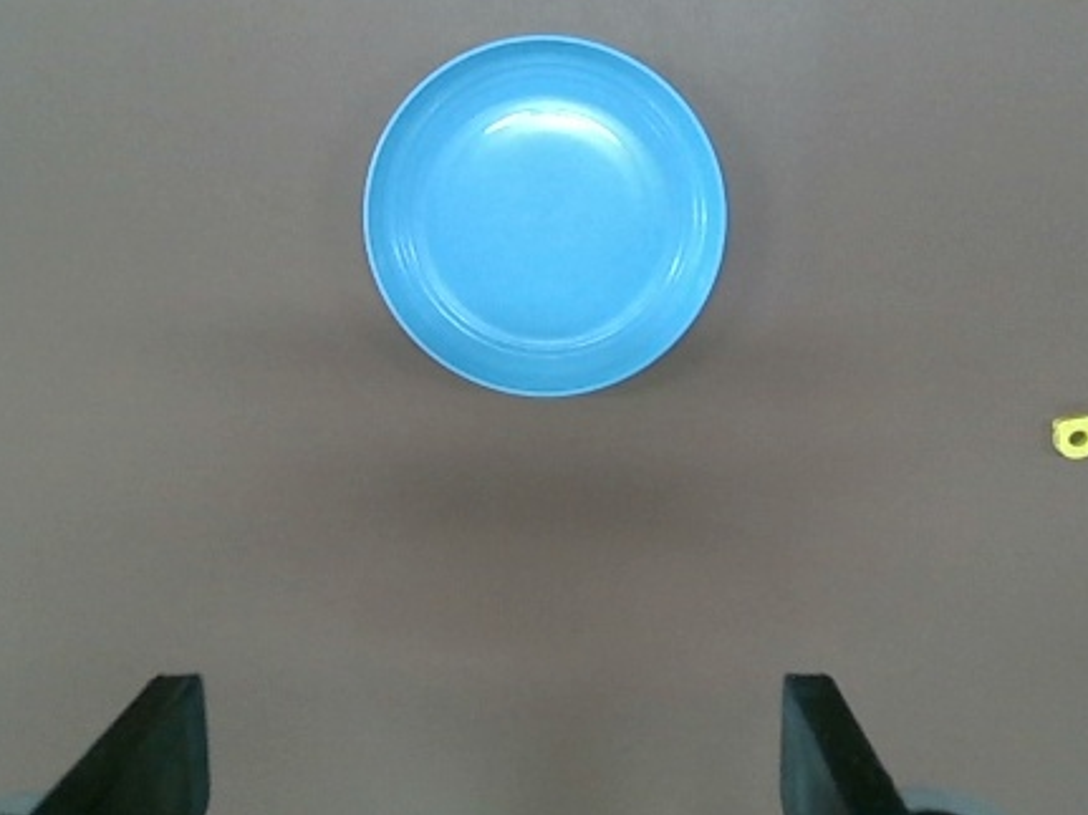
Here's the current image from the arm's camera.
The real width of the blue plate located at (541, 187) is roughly 19.7cm.
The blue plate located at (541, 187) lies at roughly 54.6cm from the camera.
